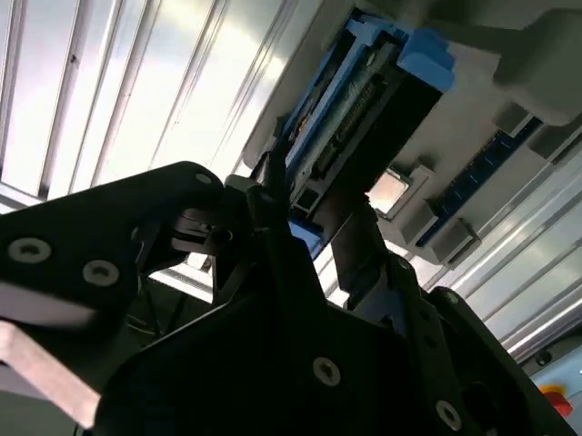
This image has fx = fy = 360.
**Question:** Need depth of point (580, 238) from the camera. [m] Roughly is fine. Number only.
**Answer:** 0.34

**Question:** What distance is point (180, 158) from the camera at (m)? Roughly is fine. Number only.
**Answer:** 0.32

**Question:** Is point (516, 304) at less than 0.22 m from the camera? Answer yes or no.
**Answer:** No

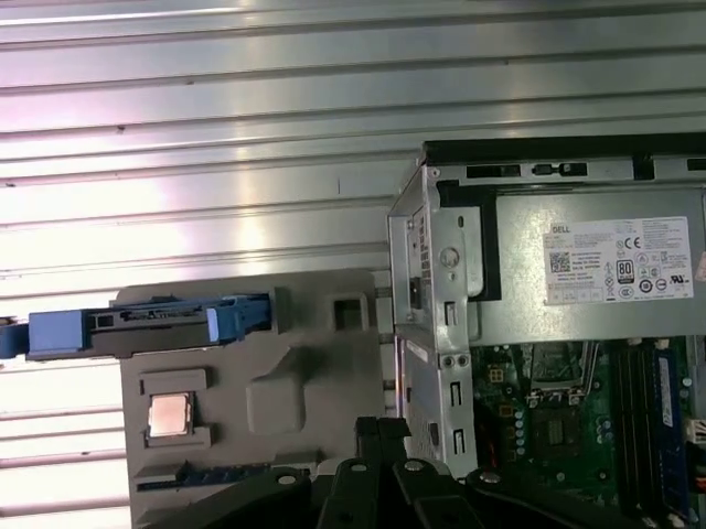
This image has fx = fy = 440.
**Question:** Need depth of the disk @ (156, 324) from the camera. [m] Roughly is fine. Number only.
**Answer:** 0.22

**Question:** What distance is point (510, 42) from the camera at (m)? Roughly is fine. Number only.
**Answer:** 0.39

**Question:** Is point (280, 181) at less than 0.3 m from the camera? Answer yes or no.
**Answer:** No

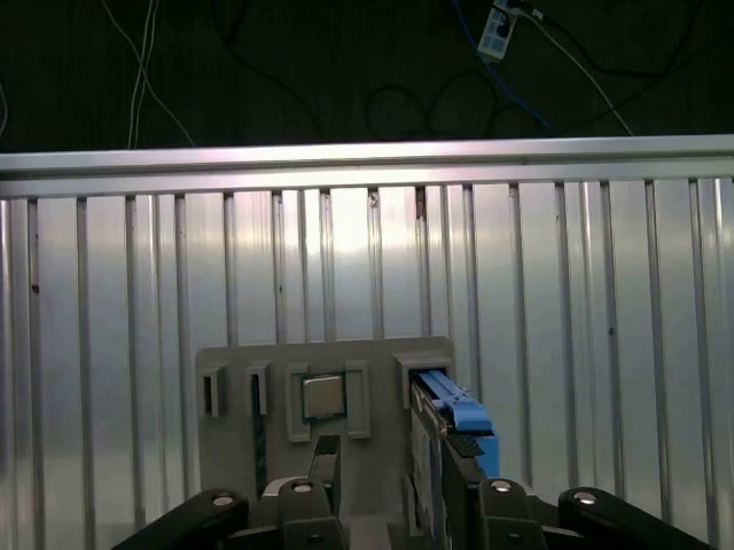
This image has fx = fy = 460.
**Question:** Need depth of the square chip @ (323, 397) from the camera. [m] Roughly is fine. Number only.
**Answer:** 0.36

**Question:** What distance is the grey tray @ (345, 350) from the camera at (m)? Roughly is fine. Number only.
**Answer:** 0.37

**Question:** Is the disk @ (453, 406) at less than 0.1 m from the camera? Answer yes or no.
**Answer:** No

